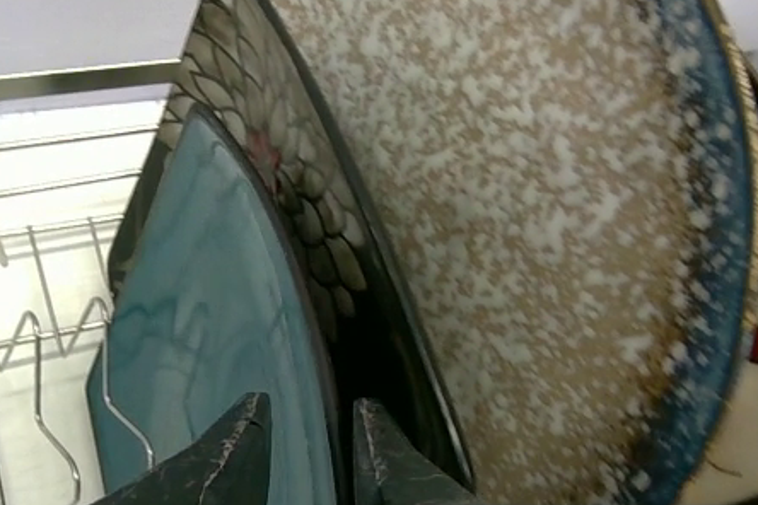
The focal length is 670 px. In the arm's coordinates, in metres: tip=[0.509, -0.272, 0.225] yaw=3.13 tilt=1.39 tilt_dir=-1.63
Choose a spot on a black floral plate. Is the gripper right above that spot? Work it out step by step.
Black floral plate: pixel (241, 65)
Going straight down, the gripper lands at: (309, 411)
Gap right in the image ~ -0.023 m
Gap up in the image ~ 0.130 m
Image right, in the arm's axes = (cos(yaw), sin(yaw)) = (cos(3.13), sin(3.13)) = (-1.000, 0.012)
Image up, in the arm's axes = (-sin(yaw), cos(yaw)) = (-0.012, -1.000)
Move = gap right * image right + gap up * image up = -0.023 * (-1.000, 0.012) + 0.130 * (-0.012, -1.000) = (0.021, -0.130) m
New position = tip + move = (0.509, -0.272) + (0.021, -0.130) = (0.530, -0.402) m
Distance to move = sqrt(0.021**2 + (-0.130)**2) = 0.132 m
Lined up (within 0.02 m)? 0.132 >= 0.02, so no
